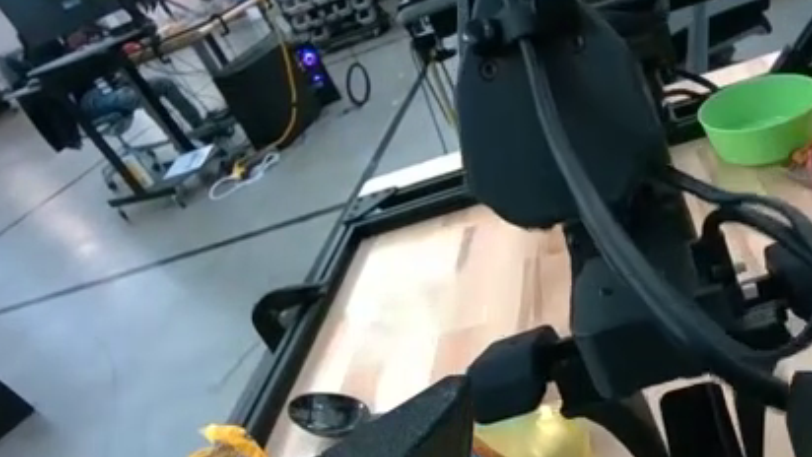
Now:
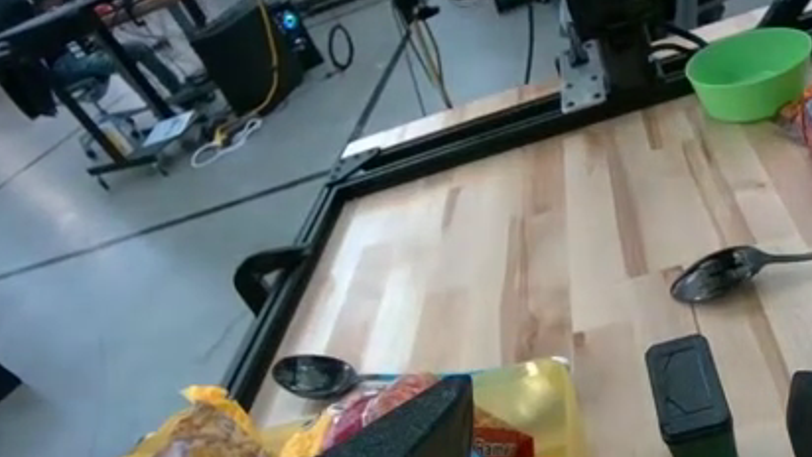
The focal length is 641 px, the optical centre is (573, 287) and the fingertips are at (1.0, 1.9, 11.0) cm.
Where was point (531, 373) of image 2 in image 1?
[544, 416]
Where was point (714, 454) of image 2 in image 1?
out of view
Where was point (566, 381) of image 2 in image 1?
[579, 424]
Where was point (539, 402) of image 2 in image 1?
[551, 445]
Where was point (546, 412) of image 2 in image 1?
[559, 455]
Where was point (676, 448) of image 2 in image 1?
out of view
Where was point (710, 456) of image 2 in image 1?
out of view
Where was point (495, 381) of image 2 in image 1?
[509, 424]
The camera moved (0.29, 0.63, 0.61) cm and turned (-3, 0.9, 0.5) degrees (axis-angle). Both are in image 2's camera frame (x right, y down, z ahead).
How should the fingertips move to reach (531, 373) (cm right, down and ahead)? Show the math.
Match in image 1: (544, 416)
Lens distortion: small
Corrected for the turn = (544, 416) rotated by (3, -0.9, -0.5) degrees = (535, 382)
Disparity in y = 382 - 373 = 9 px, too small to triangulate
Estimated depth ≈ 35.1 cm
Right of the camera = (x - centre x) × depth / focal length = (531 - 573) × 35.1 / 641 = -2.3 cm
Down from the camera = (y - centre y) × depth / focal length = (373 - 287) × 35.1 / 641 = 4.7 cm
Offset = (right, down, depth) - fingertips = (-2.3, 4.7, 35.1) - (1.0, 1.9, 11.0) = (-3.3, 2.8, 24.1) cm
Between the fingers? no
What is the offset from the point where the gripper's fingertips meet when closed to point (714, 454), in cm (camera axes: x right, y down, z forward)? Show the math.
Match in image 1: out of view, so can't triangulate
Estimated depth ≈ 27.5 cm
Right of the camera = (x - centre x) × depth / focal length = (714 - 573) × 27.5 / 641 = 6.0 cm
Down from the camera = (y - centre y) × depth / focal length = (454 - 287) × 27.5 / 641 = 7.2 cm
Offset = (right, down, depth) - fingertips = (6.0, 7.2, 27.5) - (1.0, 1.9, 11.0) = (5.0, 5.3, 16.5) cm
Between the fingers? no
